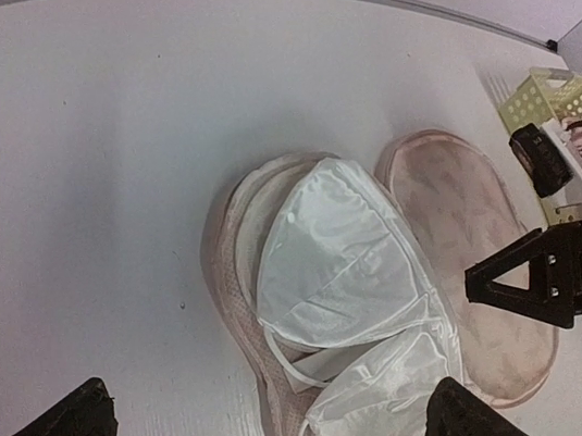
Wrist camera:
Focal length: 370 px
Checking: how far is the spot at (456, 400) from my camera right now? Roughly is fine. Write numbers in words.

eight centimetres

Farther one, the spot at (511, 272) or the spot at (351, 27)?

the spot at (351, 27)

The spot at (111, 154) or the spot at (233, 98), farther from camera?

the spot at (233, 98)

